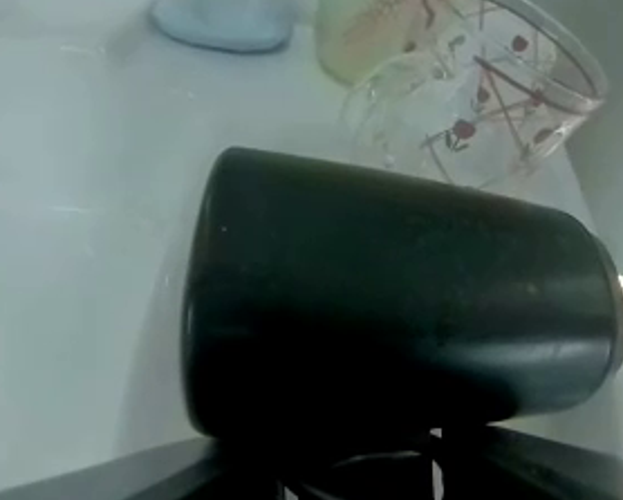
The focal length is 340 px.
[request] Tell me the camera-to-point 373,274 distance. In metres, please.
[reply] about 0.072 metres
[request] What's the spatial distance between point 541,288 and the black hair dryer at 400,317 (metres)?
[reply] about 0.038 metres
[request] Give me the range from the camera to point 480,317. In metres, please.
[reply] about 0.070 metres
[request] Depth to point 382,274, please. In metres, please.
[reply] about 0.072 metres
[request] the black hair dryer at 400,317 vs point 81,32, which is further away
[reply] point 81,32
